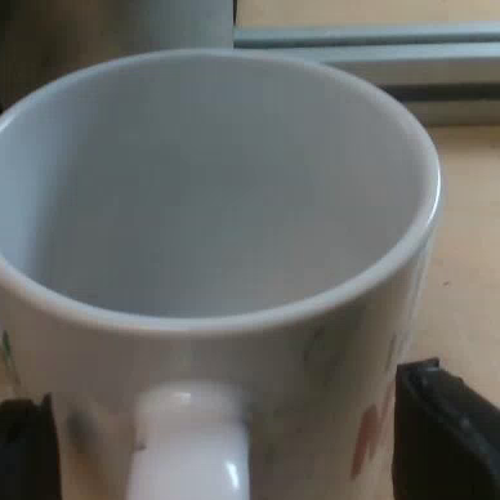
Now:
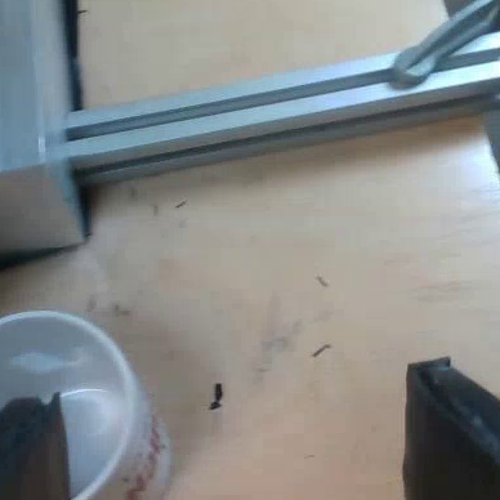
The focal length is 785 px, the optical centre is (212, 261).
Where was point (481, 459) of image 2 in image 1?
on the gripper
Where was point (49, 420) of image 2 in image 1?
on the gripper
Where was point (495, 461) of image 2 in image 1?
on the gripper
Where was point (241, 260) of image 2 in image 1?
[475, 229]
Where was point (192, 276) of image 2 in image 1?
hidden
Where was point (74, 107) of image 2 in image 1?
hidden
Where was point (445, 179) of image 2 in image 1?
out of view
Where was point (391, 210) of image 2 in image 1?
out of view
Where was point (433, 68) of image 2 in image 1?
out of view
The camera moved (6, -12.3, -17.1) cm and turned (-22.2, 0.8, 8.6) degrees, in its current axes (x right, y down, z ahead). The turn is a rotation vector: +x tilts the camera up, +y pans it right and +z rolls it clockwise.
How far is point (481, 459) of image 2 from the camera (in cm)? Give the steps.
Match in image 1: it moves with the camera, so can't triangulate
Depth by eye ≈ 9.2 cm
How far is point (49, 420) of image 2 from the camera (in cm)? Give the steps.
Match in image 1: it moves with the camera, so can't triangulate
Depth by eye ≈ 11.1 cm
